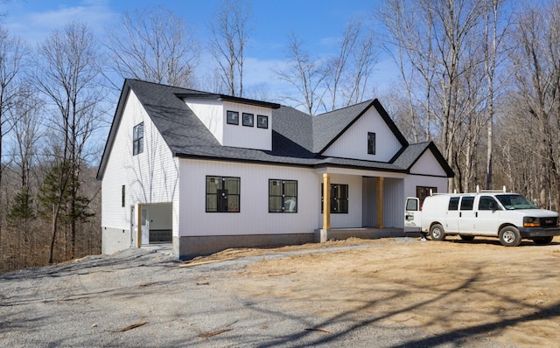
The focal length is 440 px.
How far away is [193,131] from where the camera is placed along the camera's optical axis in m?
18.9

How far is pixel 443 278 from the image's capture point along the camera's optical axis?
32.5 feet

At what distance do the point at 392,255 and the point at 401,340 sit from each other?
29.3 feet

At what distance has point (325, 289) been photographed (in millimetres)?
9562

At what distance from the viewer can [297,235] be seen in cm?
1948

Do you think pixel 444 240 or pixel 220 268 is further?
pixel 444 240

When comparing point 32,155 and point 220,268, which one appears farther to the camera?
point 32,155

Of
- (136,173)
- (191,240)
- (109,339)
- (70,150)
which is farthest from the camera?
(70,150)

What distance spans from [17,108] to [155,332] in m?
37.7

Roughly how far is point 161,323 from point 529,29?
34.3 m

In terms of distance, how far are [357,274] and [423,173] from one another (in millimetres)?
13719

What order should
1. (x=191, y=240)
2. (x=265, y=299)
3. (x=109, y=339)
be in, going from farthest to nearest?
(x=191, y=240), (x=265, y=299), (x=109, y=339)

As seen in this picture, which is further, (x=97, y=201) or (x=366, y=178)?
(x=97, y=201)

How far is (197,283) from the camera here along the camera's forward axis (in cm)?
1134

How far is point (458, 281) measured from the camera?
31.1 feet

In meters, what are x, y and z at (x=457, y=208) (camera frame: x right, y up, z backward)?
(6.90, -1.35, -17.17)

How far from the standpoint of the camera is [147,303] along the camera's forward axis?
9.05m

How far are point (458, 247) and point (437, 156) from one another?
927 cm

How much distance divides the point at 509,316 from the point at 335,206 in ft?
48.9

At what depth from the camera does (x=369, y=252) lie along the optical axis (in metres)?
15.6

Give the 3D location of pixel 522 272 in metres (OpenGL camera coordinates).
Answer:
(5.47, -2.22, -9.93)

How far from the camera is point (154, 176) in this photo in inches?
746

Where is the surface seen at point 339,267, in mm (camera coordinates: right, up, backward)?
(1739, -2703, -12789)
